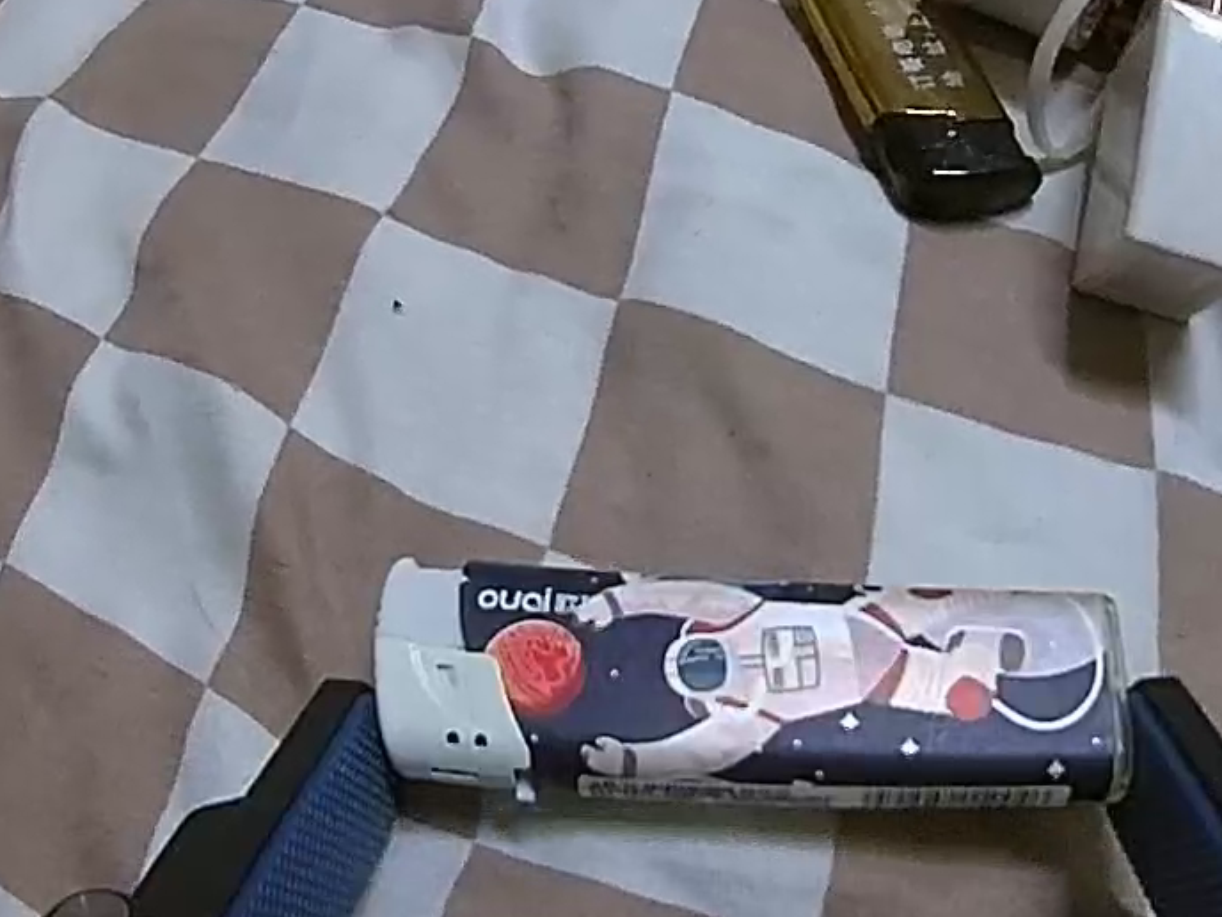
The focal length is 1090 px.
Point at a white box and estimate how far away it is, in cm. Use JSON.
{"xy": [1180, 164], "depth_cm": 13.7}
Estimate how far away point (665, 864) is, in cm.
11.6
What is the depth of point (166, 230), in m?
0.16
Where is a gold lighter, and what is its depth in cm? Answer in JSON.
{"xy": [897, 54], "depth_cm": 17.2}
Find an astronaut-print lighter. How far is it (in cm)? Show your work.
Position in the image: (752, 688)
Opposite edges: (751, 801), (757, 586)
Size in the image = sqrt((757 - 751)**2 + (801 - 586)**2) = 215 px
Actual size ~ 2.2 cm
Depth = focal length * actual size / size in the image = 1090 * 2.2 / 215 = 11.2 cm
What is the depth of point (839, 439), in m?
0.14
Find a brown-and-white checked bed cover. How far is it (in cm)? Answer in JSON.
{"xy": [73, 182], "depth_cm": 16.1}
